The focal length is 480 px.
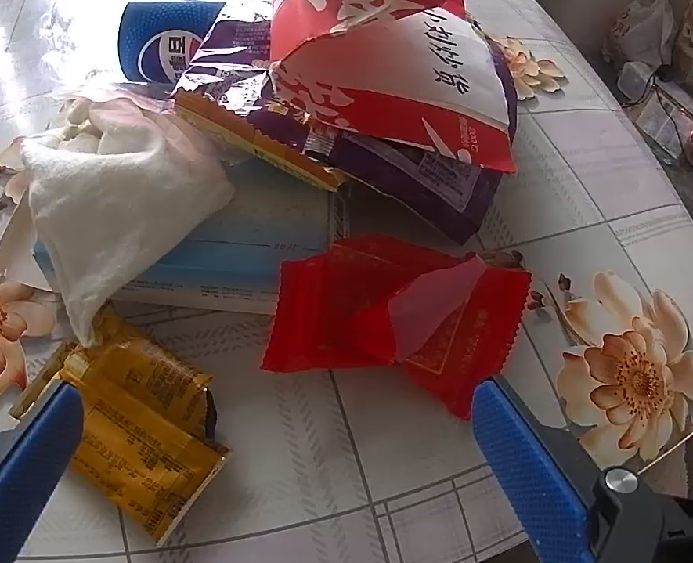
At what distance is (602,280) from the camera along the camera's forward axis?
9.77 inches

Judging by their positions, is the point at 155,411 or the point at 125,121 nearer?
the point at 155,411

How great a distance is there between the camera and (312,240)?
0.677ft

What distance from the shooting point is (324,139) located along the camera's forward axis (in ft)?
0.643

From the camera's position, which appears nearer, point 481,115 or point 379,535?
point 379,535

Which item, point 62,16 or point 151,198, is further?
point 62,16

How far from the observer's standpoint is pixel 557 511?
0.238 feet

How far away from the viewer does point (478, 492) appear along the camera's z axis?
0.183 meters

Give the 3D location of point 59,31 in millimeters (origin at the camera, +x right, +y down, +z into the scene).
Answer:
(-237, -211, 313)

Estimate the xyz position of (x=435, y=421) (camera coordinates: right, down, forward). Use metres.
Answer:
(0.039, 0.060, 0.200)

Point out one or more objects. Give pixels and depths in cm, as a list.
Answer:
- blue can (159, 39): 23.8 cm
- purple bag (432, 185): 22.2 cm
- yellow wrapper (144, 442): 16.8 cm
- pale blue box (245, 253): 19.9 cm
- white cloth bag (120, 205): 17.9 cm
- red-and-white snack bag (379, 42): 21.8 cm

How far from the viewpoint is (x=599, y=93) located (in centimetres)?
35.5

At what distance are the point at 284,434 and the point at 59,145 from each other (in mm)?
184

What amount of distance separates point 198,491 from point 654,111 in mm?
1434

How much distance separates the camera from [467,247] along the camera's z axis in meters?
0.249

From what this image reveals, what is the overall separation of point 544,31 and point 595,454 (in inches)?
15.19

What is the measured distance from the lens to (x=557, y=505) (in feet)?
0.239

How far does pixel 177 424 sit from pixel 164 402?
0.010 metres
